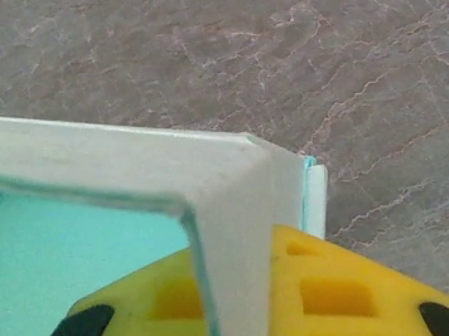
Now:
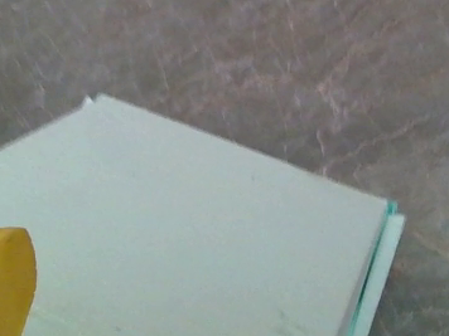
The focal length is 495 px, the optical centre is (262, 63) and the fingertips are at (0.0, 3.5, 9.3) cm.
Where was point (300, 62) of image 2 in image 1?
[275, 124]
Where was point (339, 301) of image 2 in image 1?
out of view
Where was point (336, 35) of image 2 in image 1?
[313, 95]
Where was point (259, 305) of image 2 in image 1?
out of view
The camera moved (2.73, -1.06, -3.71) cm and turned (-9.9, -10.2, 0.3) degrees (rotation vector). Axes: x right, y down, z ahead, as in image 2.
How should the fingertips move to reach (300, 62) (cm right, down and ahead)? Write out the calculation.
In image 1: (275, 124)
Lens distortion: small
With the camera's turn undone = (275, 124) rotated by (9.9, 10.2, -0.3) degrees = (365, 38)
Parallax in x = 365 - 300 = 65 px
Pixels from centre = 365 - 262 = 103 px
Depth = (focal length · move right - pixels from centre · move ahead) / parallax = (495 · 2.73 - 103 · (-3.71)) / 65 = (1351.35 - (-382.13)) / 65 = 1733.48 / 65 = 26.7 cm
Right of the camera = (x - centre x) · depth / focal length = (300 - 262) · 26.7 / 495 = 2.0 cm
Down from the camera = (y - centre y) · depth / focal length = (62 - 63) · 26.7 / 495 = -0.1 cm
From the fingertips = (right, down, depth) - fingertips = (2.0, -0.1, 26.7) - (0.0, 3.5, 9.3) = (2.0, -3.6, 17.4) cm
Between the fingers? no
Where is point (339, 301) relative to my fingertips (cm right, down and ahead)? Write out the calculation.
In image 1: out of view, so can't triangulate
Depth ≈ 14.9 cm
Right of the camera = (x - centre x) · depth / focal length = (339 - 262) · 14.9 / 495 = 2.3 cm
Down from the camera = (y - centre y) · depth / focal length = (301 - 63) · 14.9 / 495 = 7.2 cm
From the fingertips = (right, down, depth) - fingertips = (2.3, 7.2, 14.9) - (0.0, 3.5, 9.3) = (2.3, 3.7, 5.6) cm
Between the fingers? no
